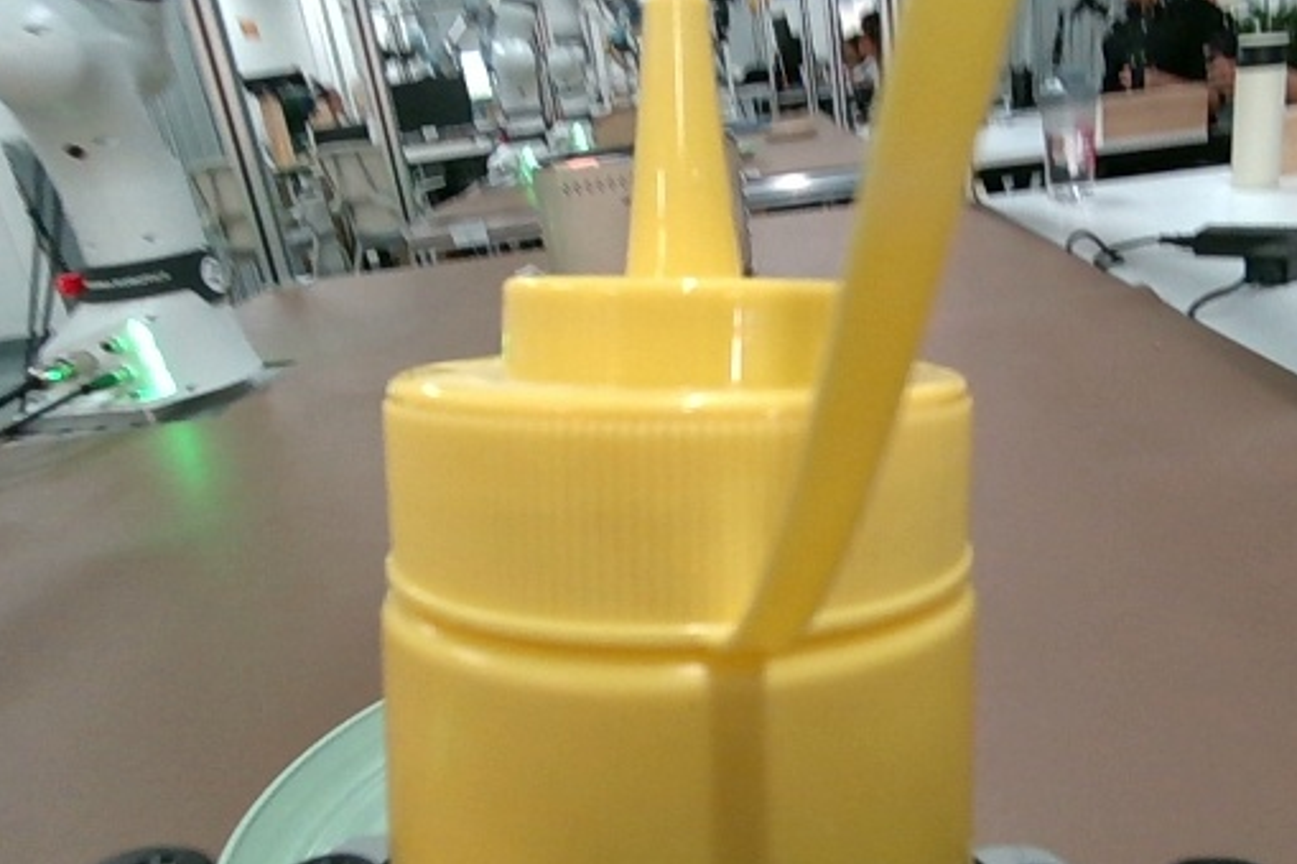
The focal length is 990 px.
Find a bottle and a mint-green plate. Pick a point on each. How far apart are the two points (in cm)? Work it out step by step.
Bottle: pixel (666, 827), depth ≈ 8.4 cm
Mint-green plate: pixel (322, 804), depth ≈ 37.2 cm
Offset across the image ≈ 19.7 cm
Depth offset = 37.2 − 8.4 = 28.8 cm
Total distance = √(offset across the image² + depth offset²) = √(19.7² + 28.8²) = 34.9 cm
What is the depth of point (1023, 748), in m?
0.379
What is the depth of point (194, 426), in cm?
92.5
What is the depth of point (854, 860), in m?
0.088
